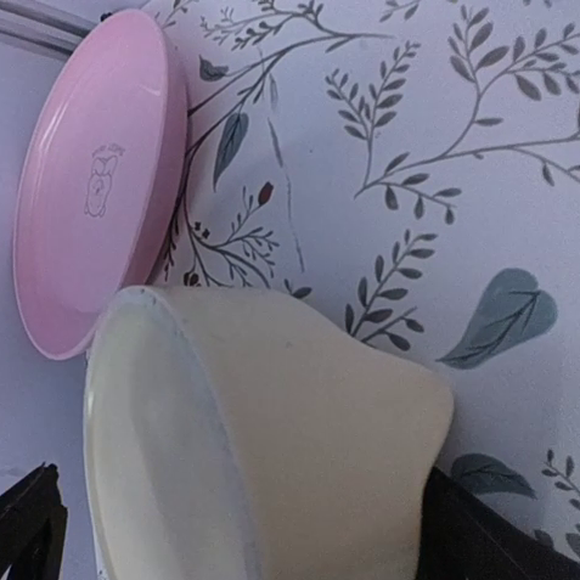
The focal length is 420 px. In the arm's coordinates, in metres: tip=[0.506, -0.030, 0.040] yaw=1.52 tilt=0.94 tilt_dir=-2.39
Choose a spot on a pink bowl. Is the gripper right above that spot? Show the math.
Pink bowl: at (101, 173)
Spot straight below the gripper: (317, 465)
Offset right in the image ≈ -0.136 m
Offset up in the image ≈ 0.137 m
Image right, in the arm's axes = (cos(yaw), sin(yaw)) = (cos(1.52), sin(1.52)) = (0.051, 0.999)
Image up, in the arm's axes = (-sin(yaw), cos(yaw)) = (-0.999, 0.051)
Move = offset right × image right + offset up × image up = -0.136 × (0.051, 0.999) + 0.137 × (-0.999, 0.051) = (-0.144, -0.129) m
Target = tip + move = (0.506, -0.030) + (-0.144, -0.129) = (0.362, -0.159) m
Distance to move = √((-0.144)² + (-0.129)²) = 0.193 m
Lined up (within 0.02 m)? 0.193 ≥ 0.02, so no
